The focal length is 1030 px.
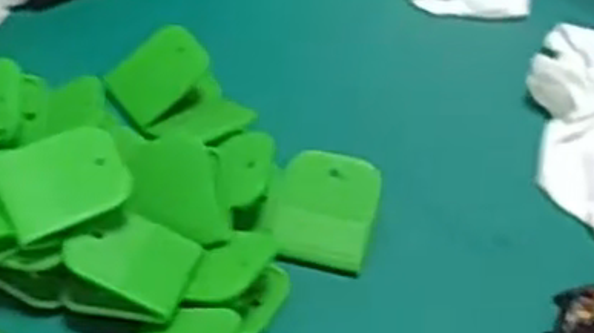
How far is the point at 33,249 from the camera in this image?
0.452 meters

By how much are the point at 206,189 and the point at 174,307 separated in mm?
62

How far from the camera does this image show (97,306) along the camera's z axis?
1.522ft

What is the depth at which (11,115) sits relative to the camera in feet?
1.669

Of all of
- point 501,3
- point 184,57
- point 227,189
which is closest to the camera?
point 227,189

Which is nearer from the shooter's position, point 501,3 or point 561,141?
point 561,141

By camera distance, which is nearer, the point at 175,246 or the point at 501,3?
the point at 175,246

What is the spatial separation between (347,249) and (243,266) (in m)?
0.053

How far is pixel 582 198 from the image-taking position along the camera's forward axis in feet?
1.715

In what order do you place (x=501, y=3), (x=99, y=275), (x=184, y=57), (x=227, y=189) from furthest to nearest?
(x=501, y=3) → (x=184, y=57) → (x=227, y=189) → (x=99, y=275)

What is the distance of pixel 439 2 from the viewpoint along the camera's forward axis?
65.5cm

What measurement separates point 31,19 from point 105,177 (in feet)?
0.726

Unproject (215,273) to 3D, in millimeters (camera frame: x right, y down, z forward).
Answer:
(-37, 49, 470)

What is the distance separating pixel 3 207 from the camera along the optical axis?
0.453 m

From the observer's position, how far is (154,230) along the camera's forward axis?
0.475 meters

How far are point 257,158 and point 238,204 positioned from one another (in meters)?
0.028

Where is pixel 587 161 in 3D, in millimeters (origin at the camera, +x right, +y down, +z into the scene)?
(149, -2, 530)

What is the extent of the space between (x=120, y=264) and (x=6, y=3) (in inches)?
9.71

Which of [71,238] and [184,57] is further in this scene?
[184,57]

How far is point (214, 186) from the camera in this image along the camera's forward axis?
486 mm

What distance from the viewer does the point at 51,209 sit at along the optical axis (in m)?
0.452

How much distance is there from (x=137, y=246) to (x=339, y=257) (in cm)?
9.7

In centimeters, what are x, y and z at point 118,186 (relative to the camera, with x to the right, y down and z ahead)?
(-8.0, 0.9, 46.2)
